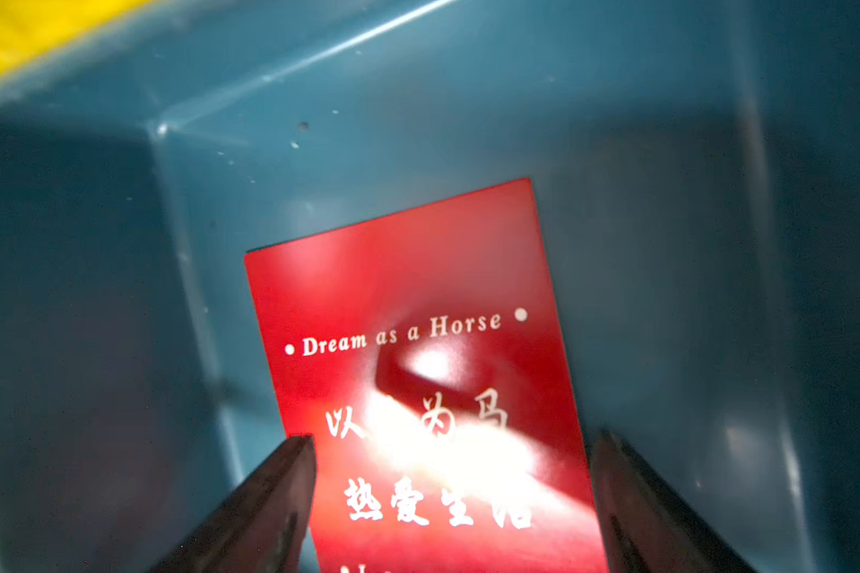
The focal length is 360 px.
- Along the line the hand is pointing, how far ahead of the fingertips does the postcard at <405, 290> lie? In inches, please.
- around 1.3 in
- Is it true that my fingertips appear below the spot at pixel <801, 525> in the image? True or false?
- false
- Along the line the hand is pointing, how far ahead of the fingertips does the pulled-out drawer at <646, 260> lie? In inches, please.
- around 0.7 in
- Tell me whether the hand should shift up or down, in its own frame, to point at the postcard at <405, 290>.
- up
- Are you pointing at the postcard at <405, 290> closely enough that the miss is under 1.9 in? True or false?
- true
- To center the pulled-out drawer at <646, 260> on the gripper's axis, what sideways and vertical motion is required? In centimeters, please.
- 4.9 cm to the right, 4.4 cm up
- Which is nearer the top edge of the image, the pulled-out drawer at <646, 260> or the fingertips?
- the pulled-out drawer at <646, 260>
